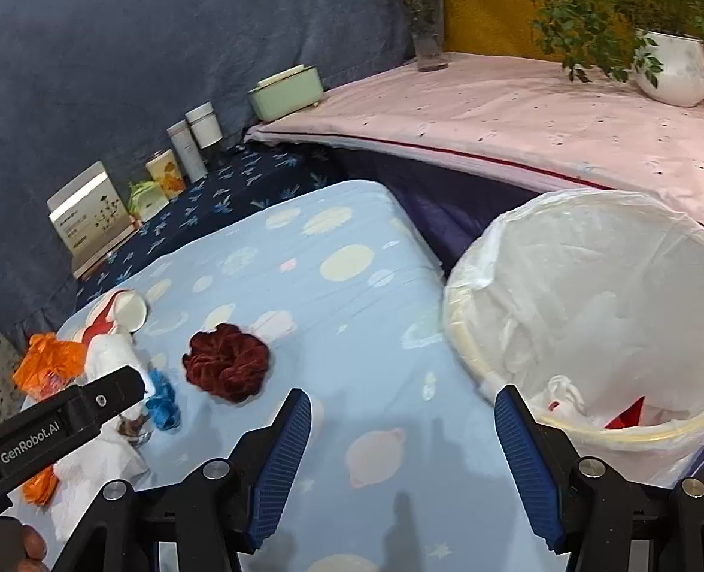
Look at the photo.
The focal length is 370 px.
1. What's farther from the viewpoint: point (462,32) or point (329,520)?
point (462,32)
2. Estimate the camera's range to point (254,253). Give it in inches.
around 17.5 in
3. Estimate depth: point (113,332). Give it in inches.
around 14.1 in
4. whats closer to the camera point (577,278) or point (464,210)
point (577,278)
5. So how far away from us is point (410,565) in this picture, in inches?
around 5.8 in
